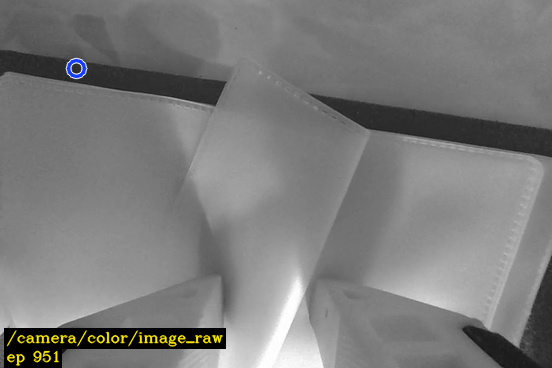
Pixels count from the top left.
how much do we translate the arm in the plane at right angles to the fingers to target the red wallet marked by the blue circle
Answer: 5.2 centimeters left, 5.4 centimeters up
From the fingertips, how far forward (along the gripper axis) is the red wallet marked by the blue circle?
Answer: 2.3 centimeters
